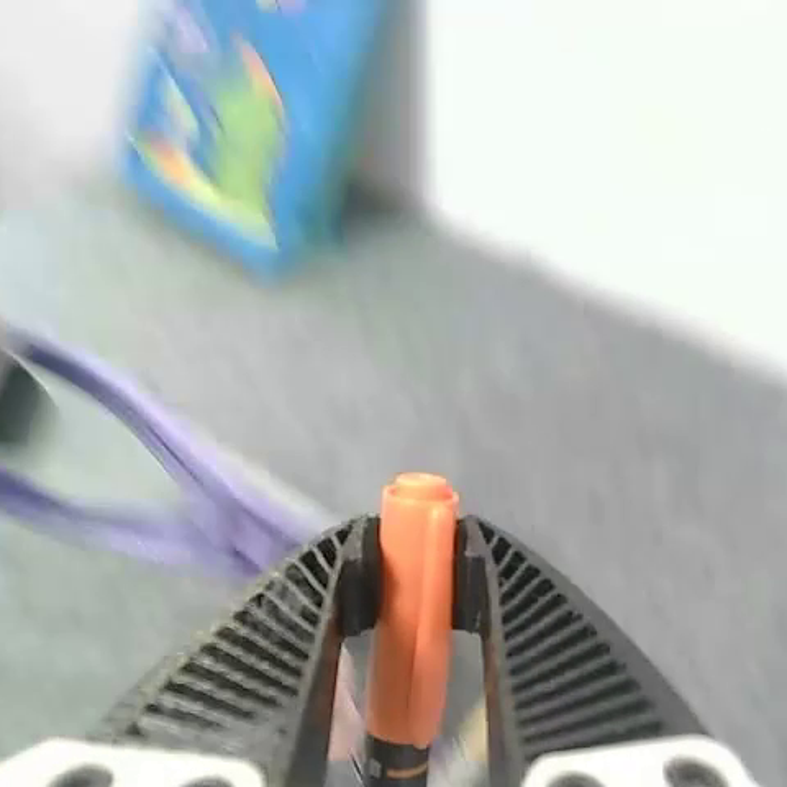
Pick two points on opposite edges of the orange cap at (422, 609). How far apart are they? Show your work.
Actual size ≈ 1.2 cm
Edge pixels: (381, 607), (451, 612)
Size in pixels = √((451 − 381)² + (612 − 607)²) = 70 px
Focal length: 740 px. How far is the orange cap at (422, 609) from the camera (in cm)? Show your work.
Distance from the camera = focal length × actual size ÷ size in pixels = 740 × 1.2 ÷ 70 = 12.7 cm
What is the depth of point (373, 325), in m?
0.522
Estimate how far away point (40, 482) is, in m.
0.409
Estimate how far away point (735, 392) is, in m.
0.481
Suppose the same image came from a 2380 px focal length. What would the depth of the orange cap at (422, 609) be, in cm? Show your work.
Distance from the camera = focal length × actual size ÷ size in pixels = 2380 × 1.2 ÷ 70 = 40.8 cm
